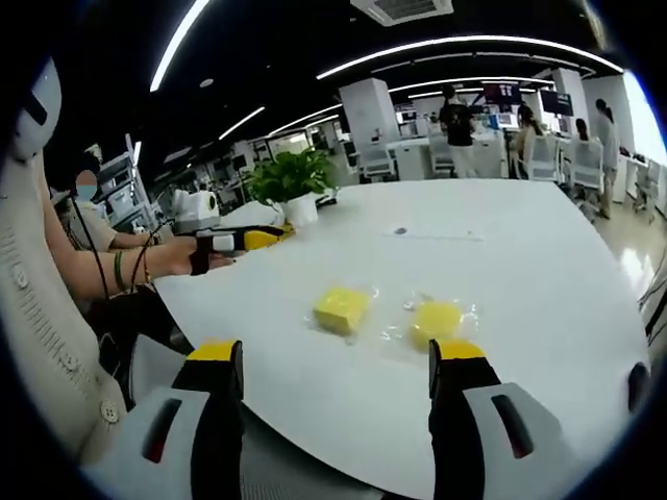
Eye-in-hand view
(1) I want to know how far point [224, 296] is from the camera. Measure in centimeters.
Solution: 60.5 cm.
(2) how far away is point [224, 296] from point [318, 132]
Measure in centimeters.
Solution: That's roughly 564.6 cm.
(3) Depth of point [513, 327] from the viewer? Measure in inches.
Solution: It's roughly 10.1 in from the lens.
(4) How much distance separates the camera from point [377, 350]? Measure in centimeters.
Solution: Point [377, 350] sits about 32.5 cm away.
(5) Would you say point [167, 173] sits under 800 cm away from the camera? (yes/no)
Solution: yes
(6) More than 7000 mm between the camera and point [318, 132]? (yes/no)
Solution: no
